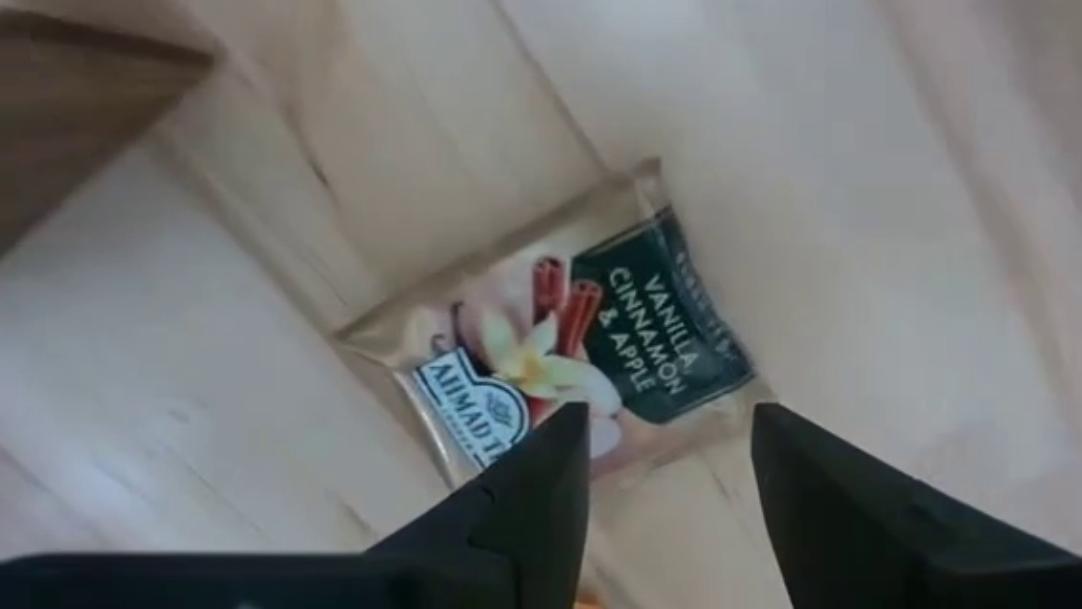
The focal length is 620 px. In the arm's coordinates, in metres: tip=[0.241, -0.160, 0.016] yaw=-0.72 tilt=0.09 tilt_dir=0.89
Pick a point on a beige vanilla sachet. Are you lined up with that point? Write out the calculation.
Beige vanilla sachet: pixel (571, 342)
Going straight down, the gripper lands at: (659, 364)
Offset right in the picture ~ -0.019 m
Offset up in the picture ~ 0.006 m
Picture right, in the arm's axes = (cos(yaw), sin(yaw)) = (cos(-0.72), sin(-0.72)) = (0.752, -0.659)
Picture up, in the arm's axes = (-sin(yaw), cos(yaw)) = (0.659, 0.752)
Move = offset right * picture right + offset up * picture up = -0.019 * (0.752, -0.659) + 0.006 * (0.659, 0.752) = (-0.010, 0.017) m
Goal = tip + move = (0.241, -0.160) + (-0.010, 0.017) = (0.231, -0.143) m
Length of the move = sqrt((-0.010)**2 + 0.017**2) = 0.01972 m
Lined up (within 0.02 m)? 0.01972 < 0.02, so yes
